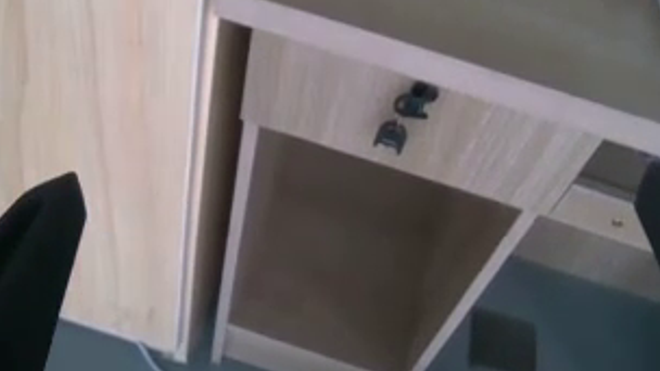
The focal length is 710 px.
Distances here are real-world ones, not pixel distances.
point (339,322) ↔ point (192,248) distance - 32.0 centimetres.
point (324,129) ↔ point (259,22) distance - 12.4 centimetres.
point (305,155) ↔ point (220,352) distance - 36.6 centimetres.
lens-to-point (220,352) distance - 105.7 centimetres.
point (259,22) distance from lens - 55.5 centimetres.
